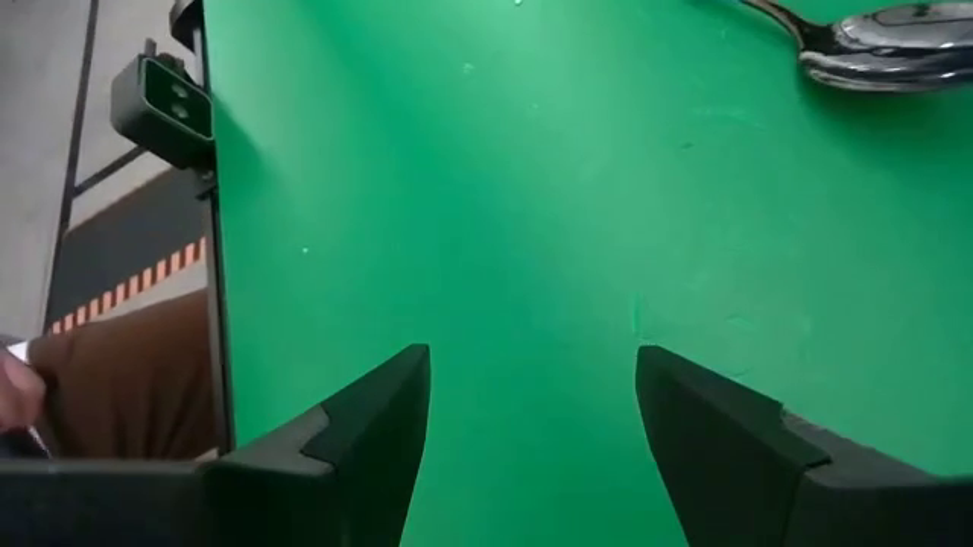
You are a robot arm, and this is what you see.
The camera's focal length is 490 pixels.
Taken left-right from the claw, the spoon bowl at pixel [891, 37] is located 12.0 cm to the right.
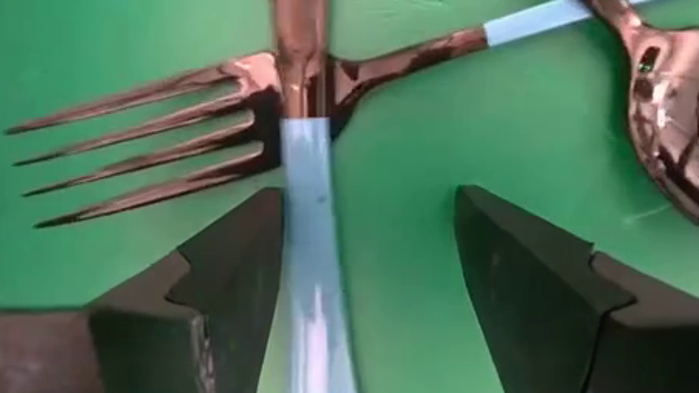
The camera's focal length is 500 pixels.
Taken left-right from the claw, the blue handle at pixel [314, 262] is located 1.4 cm to the left.
